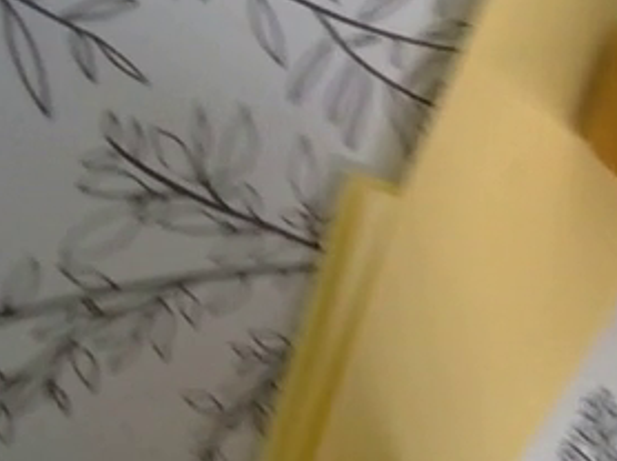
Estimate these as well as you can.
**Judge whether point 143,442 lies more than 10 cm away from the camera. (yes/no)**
no

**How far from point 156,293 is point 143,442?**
1.5 cm

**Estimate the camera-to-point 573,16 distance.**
9.7 cm

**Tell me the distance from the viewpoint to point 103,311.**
8.0 cm

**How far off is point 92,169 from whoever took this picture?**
7.6 cm

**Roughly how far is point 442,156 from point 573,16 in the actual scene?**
2.3 cm

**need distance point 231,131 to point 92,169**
1.3 cm

